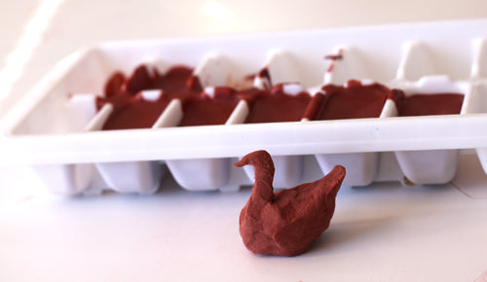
Determine whether the reddish brown clay lump at 285,210 is positioned at a distance of less than 1000 millimetres from the camera. (Y/N) Y
Please determine how far apart the reddish brown clay lump at 285,210 and point 185,56 are. A rough figure will do. I get 207 millimetres.
In this picture, how far from the camera is point 74,65? A rough figure will do. Somewhere near 622 millimetres.
Can you estimate how far point 74,65 is from point 0,206? A rough figure will do. Approximately 103 millimetres.
